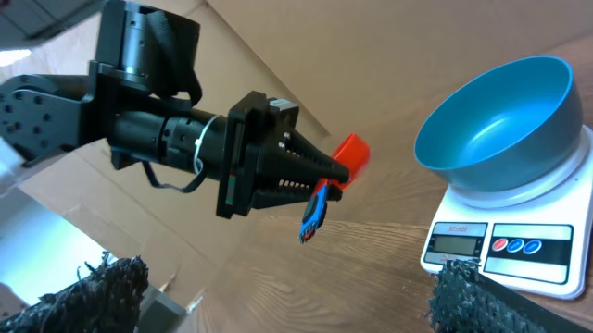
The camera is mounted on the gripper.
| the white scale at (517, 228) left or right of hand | right |
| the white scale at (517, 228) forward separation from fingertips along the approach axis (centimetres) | 17 |
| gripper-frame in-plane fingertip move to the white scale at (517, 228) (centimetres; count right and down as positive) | (22, 11) |
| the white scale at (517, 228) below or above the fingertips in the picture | above |
